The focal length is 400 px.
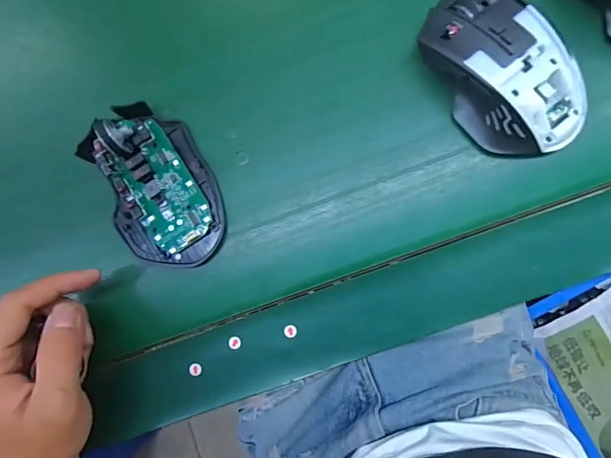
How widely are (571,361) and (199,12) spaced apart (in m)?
0.723

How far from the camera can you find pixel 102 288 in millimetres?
301

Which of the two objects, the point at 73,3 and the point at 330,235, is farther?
the point at 73,3

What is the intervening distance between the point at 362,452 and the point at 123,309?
25.3cm

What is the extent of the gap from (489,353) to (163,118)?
36.9 centimetres

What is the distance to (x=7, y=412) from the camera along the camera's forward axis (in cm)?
21.8

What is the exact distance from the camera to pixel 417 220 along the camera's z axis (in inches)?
10.34

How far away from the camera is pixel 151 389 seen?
0.268m

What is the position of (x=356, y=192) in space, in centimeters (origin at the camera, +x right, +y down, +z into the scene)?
(3.5, -2.4, 26.6)

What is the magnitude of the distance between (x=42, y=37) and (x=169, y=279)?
340 millimetres

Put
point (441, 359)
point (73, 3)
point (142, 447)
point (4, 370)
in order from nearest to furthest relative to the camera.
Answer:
1. point (4, 370)
2. point (441, 359)
3. point (73, 3)
4. point (142, 447)

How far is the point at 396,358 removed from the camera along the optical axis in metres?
0.414

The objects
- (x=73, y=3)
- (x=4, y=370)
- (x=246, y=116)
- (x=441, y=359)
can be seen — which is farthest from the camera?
(x=246, y=116)

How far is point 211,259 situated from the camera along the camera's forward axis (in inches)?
10.89

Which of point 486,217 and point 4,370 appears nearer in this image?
point 4,370

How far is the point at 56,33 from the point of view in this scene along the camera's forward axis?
0.452 m

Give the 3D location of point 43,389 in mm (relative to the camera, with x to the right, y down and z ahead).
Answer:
(-141, 87, 224)

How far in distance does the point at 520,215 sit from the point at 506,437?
219 millimetres

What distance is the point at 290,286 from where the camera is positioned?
0.273 metres

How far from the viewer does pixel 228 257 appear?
0.277m

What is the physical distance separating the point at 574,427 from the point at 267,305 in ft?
1.681

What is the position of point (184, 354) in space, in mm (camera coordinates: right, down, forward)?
(-80, 84, 272)

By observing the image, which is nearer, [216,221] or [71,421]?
[71,421]
